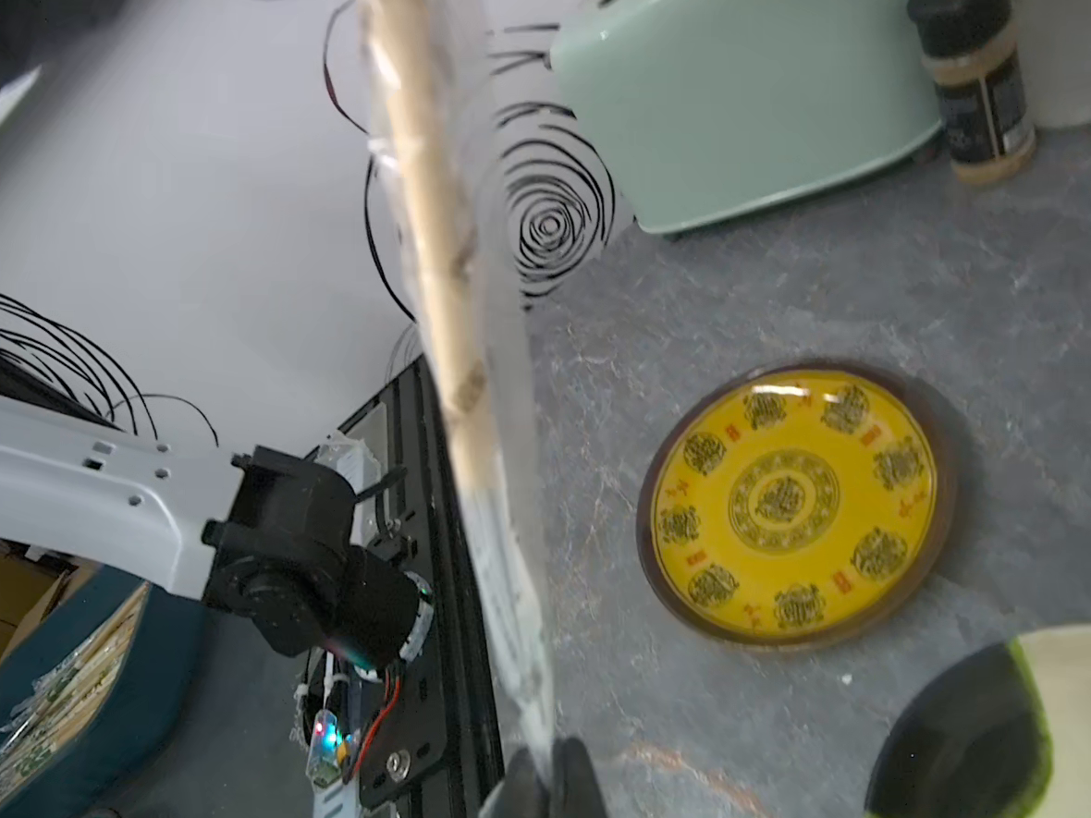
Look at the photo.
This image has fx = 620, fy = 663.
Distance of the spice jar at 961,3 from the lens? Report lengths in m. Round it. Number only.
0.28
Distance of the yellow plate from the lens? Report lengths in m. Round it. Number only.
0.31
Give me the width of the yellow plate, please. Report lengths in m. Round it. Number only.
0.15
